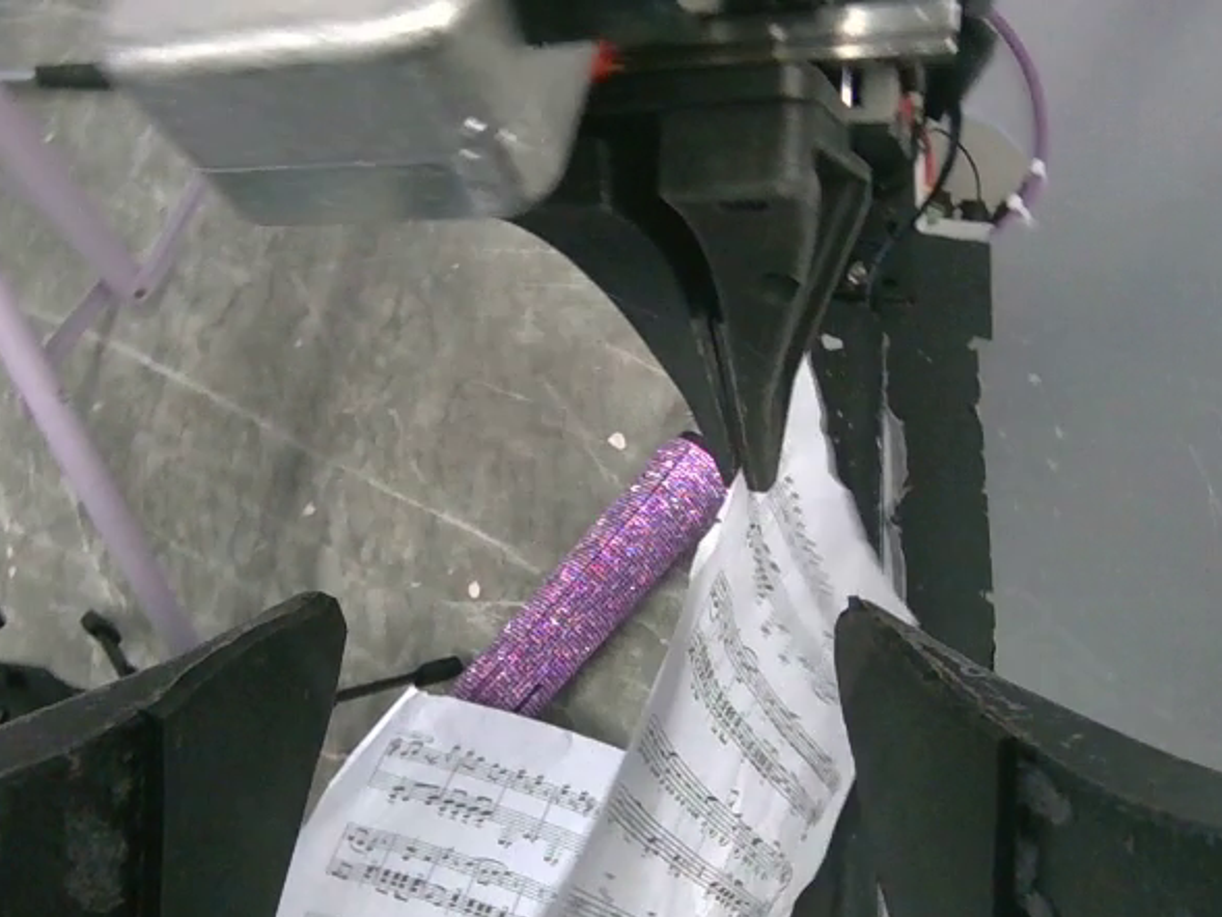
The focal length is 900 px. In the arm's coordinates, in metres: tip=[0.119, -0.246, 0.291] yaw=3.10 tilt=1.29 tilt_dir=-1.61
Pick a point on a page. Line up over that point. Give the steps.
Page: pixel (445, 835)
Going straight down, the gripper lands at: (601, 782)
Offset right in the picture ~ -0.066 m
Offset up in the picture ~ -0.024 m
Picture right, in the arm's axes = (cos(yaw), sin(yaw)) = (cos(3.10), sin(3.10)) = (-0.999, 0.042)
Picture up, in the arm's axes = (-sin(yaw), cos(yaw)) = (-0.042, -0.999)
Move = offset right * picture right + offset up * picture up = -0.066 * (-0.999, 0.042) + (-0.024) * (-0.042, -0.999) = (0.067, 0.021) m
Goal = tip + move = (0.119, -0.246) + (0.067, 0.021) = (0.186, -0.225) m
Distance to move = sqrt(0.067**2 + 0.021**2) = 0.070 m
Already lined up (within 0.02 m)? 0.070 >= 0.02, so no
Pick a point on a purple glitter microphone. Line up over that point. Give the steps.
Purple glitter microphone: pixel (652, 528)
Going straight down, the gripper lands at: (601, 782)
Offset right in the picture ~ 0.021 m
Offset up in the picture ~ 0.110 m
Picture right, in the arm's axes = (cos(yaw), sin(yaw)) = (cos(3.10), sin(3.10)) = (-0.999, 0.042)
Picture up, in the arm's axes = (-sin(yaw), cos(yaw)) = (-0.042, -0.999)
Move = offset right * picture right + offset up * picture up = 0.021 * (-0.999, 0.042) + 0.110 * (-0.042, -0.999) = (-0.026, -0.109) m
Goal = tip + move = (0.119, -0.246) + (-0.026, -0.109) = (0.093, -0.355) m
Distance to move = sqrt((-0.026)**2 + (-0.109)**2) = 0.112 m
Already lined up (within 0.02 m)? 0.112 >= 0.02, so no
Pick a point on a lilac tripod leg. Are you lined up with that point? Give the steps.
Lilac tripod leg: pixel (108, 517)
Going straight down, the gripper lands at: (601, 782)
Offset right in the picture ~ -0.196 m
Offset up in the picture ~ 0.088 m
Picture right, in the arm's axes = (cos(yaw), sin(yaw)) = (cos(3.10), sin(3.10)) = (-0.999, 0.042)
Picture up, in the arm's axes = (-sin(yaw), cos(yaw)) = (-0.042, -0.999)
Move = offset right * picture right + offset up * picture up = -0.196 * (-0.999, 0.042) + 0.088 * (-0.042, -0.999) = (0.192, -0.096) m
Goal = tip + move = (0.119, -0.246) + (0.192, -0.096) = (0.311, -0.342) m
Distance to move = sqrt(0.192**2 + (-0.096)**2) = 0.215 m
Lined up (within 0.02 m)? 0.215 >= 0.02, so no
